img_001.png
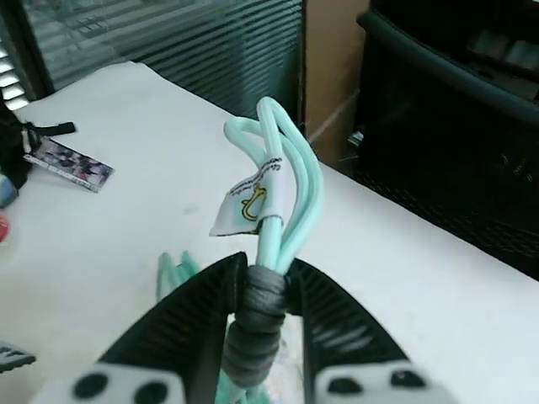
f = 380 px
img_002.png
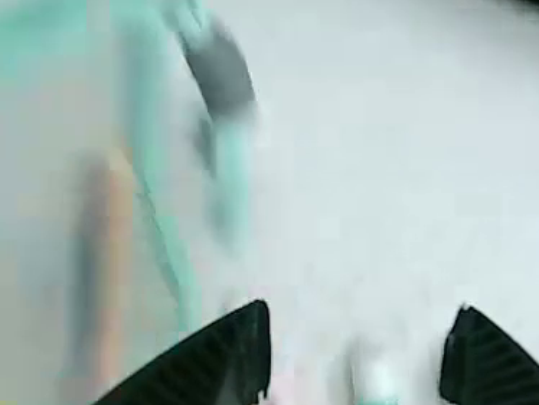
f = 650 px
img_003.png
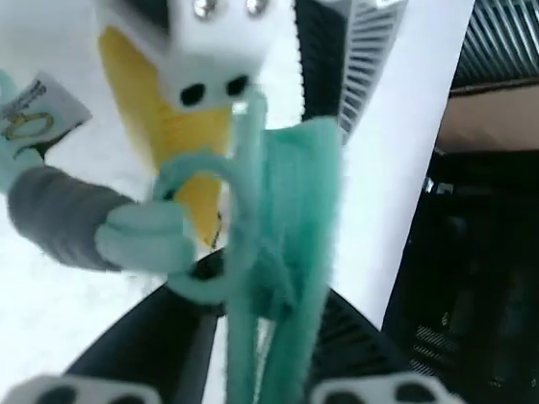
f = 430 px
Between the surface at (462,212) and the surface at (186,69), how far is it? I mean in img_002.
8.2 inches
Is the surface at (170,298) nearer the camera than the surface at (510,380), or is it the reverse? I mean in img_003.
The surface at (170,298) is in front.
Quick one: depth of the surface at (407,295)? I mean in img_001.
About 19.4 inches.
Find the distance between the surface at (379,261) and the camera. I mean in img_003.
Roughly 23.8 inches from the viewpoint.
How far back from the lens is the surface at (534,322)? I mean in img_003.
19.6 inches from the camera.
